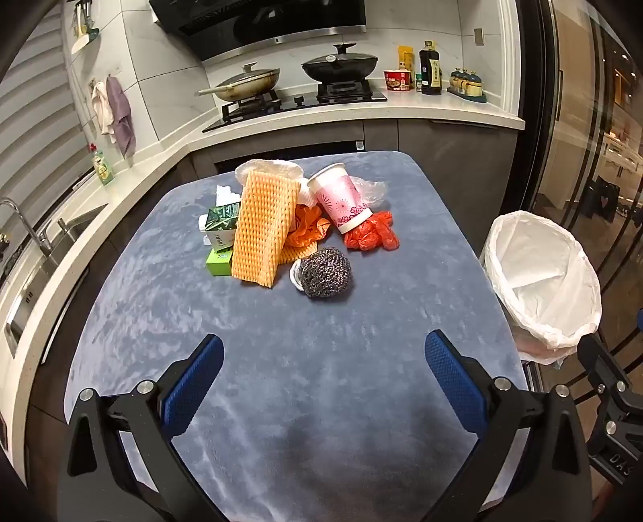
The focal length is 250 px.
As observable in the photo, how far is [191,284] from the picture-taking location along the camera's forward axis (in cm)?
33.4

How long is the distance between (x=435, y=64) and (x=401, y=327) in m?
1.090

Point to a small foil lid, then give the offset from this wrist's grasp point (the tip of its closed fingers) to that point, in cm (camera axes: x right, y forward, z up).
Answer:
(295, 276), offset (-3.1, 15.9, 1.6)

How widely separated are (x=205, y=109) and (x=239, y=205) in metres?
1.207

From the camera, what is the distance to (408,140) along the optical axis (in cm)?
75.4

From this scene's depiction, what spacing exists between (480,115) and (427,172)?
0.315 meters

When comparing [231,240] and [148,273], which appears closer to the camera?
[231,240]

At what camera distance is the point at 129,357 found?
251 millimetres

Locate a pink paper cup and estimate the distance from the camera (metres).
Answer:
(341,200), 0.305 metres

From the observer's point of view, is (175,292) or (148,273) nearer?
(175,292)

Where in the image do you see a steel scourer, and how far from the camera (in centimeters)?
(326, 271), 25.9 centimeters

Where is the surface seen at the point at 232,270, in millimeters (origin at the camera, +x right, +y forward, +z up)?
(-114, 302, -13)

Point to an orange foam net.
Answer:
[261,229]

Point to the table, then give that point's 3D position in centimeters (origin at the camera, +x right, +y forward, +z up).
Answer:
(281, 341), at (-4.5, 25.9, -8.8)

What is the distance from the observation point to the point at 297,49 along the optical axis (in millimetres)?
927

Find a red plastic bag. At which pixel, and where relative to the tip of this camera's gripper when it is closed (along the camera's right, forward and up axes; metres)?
(371, 236), offset (0.064, 0.186, 0.066)

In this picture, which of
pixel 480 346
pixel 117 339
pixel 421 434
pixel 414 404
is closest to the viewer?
pixel 421 434

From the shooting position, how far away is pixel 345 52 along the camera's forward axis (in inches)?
28.71

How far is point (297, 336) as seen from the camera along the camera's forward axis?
0.856 feet

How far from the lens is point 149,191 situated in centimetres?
63.0

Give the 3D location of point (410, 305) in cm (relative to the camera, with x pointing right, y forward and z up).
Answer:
(10.0, 26.9, -5.1)

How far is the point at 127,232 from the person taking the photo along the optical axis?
1.818 ft

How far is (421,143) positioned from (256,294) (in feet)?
2.528
